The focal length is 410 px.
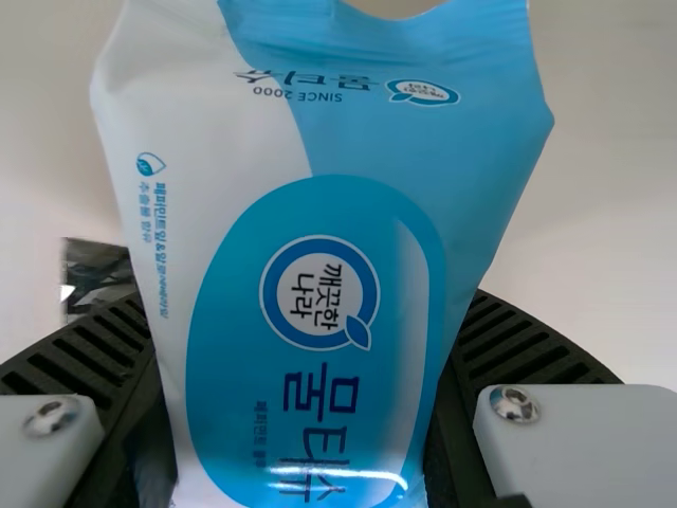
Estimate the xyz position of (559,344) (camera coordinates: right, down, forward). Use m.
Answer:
(0.044, 0.019, 0.082)

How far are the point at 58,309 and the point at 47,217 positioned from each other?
34 millimetres

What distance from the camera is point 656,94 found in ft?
0.450

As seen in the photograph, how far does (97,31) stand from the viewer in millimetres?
121

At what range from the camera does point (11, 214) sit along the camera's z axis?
13.6 centimetres

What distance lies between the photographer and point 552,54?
131 millimetres

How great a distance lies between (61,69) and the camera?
124 millimetres

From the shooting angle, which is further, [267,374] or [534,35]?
[534,35]

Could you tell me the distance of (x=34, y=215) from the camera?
13.7 cm

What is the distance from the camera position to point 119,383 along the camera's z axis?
0.076 m

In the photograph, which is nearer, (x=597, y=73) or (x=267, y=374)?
(x=267, y=374)

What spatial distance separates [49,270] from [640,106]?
0.693ft

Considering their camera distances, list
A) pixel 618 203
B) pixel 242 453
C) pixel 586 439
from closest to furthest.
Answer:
pixel 586 439, pixel 242 453, pixel 618 203

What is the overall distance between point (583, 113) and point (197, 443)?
0.491ft

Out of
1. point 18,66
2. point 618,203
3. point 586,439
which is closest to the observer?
point 586,439

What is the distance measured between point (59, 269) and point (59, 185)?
0.030m

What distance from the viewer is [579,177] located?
0.474 ft

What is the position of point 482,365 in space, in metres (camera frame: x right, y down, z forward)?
(0.028, 0.023, 0.080)

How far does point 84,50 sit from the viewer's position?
12.3 cm

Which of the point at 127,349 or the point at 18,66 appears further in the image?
the point at 18,66

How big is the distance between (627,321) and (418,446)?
131mm

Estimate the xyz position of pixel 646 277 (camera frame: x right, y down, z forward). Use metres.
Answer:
(0.120, 0.012, 0.159)

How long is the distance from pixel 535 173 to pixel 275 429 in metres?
0.120
